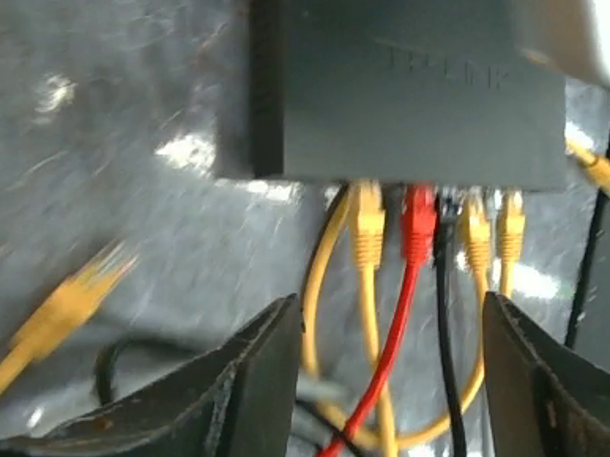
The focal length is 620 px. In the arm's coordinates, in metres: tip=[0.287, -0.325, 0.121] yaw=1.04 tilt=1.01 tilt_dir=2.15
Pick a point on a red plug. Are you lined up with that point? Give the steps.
Red plug: at (421, 213)
Spot straight below the gripper: (232, 278)
Offset right in the picture ≈ 0.078 m
Offset up in the picture ≈ 0.025 m
Picture right, in the arm's axes = (cos(yaw), sin(yaw)) = (cos(1.04), sin(1.04)) = (0.506, 0.862)
Picture up, in the arm's axes = (-sin(yaw), cos(yaw)) = (-0.862, 0.506)
Move = offset right × picture right + offset up × picture up = 0.078 × (0.506, 0.862) + 0.025 × (-0.862, 0.506) = (0.018, 0.080) m
Target = tip + move = (0.287, -0.325) + (0.018, 0.080) = (0.305, -0.245) m
Distance to move = √(0.018² + 0.080²) = 0.082 m
Lined up (within 0.02 m)? 0.082 ≥ 0.02, so no
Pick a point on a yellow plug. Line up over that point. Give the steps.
Yellow plug: at (602, 170)
Spot straight below the gripper: (232, 278)
Offset right in the picture ≈ 0.232 m
Offset up in the picture ≈ 0.051 m
Picture right, in the arm's axes = (cos(yaw), sin(yaw)) = (cos(1.04), sin(1.04)) = (0.506, 0.862)
Picture up, in the arm's axes = (-sin(yaw), cos(yaw)) = (-0.862, 0.506)
Move = offset right × picture right + offset up × picture up = 0.232 × (0.506, 0.862) + 0.051 × (-0.862, 0.506) = (0.073, 0.226) m
Target = tip + move = (0.287, -0.325) + (0.073, 0.226) = (0.360, -0.099) m
Distance to move = √(0.073² + 0.226²) = 0.237 m
Lined up to begin with (within 0.02 m)? 0.237 ≥ 0.02, so no
